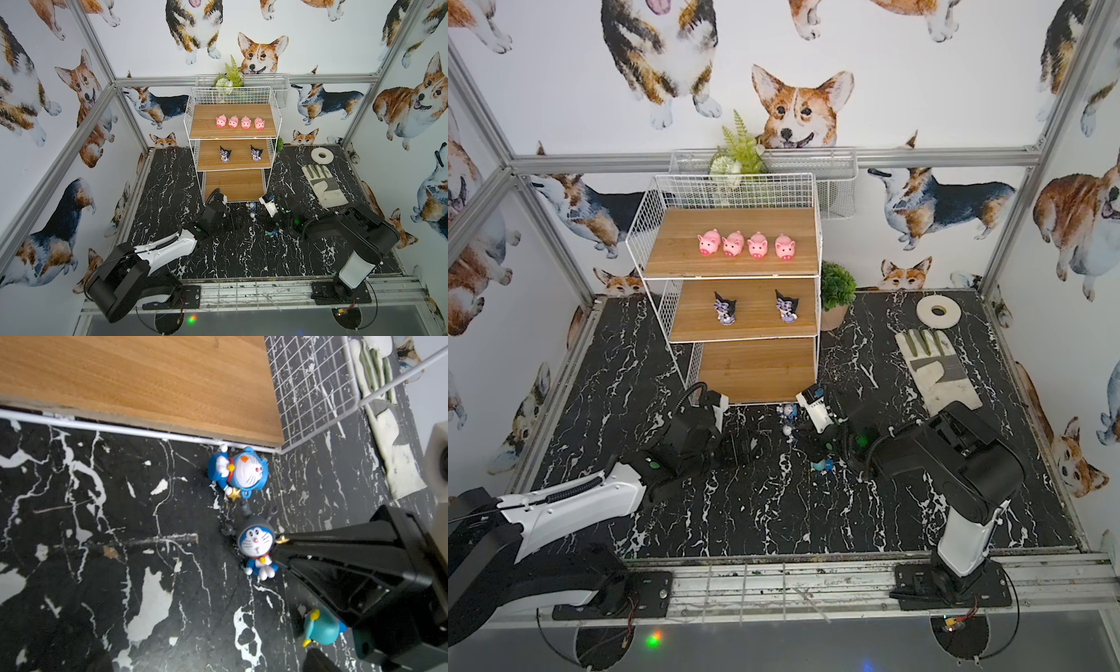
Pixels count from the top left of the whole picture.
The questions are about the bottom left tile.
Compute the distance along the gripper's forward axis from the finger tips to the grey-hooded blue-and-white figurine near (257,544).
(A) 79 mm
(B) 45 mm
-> (A) 79 mm
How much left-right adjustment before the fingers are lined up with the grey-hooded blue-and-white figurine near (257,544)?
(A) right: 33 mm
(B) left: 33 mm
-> (A) right: 33 mm
